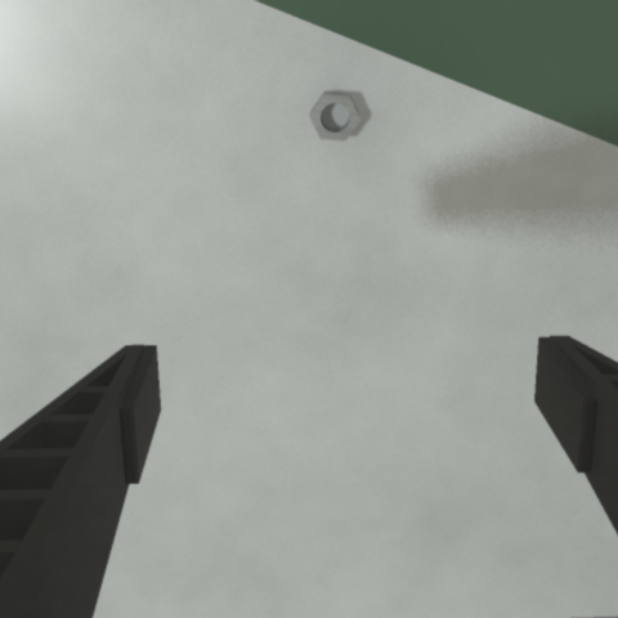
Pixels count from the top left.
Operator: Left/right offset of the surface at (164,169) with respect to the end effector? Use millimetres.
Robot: In the left-right direction, the surface at (164,169) is displaced from the claw by 48mm left.
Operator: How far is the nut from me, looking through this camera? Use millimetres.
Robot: In this image, the depth of the nut is roughly 271mm.
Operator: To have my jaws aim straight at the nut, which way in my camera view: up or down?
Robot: In image space, the end effector points at the nut after moving up.
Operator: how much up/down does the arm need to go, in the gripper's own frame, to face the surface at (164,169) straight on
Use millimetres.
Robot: In the wrist view, the vertical jog that puts the tool tip in line with the surface at (164,169) is 16mm up.
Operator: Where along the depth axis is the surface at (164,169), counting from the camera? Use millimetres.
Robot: The estimated depth of the surface at (164,169) from the camera is 283mm.
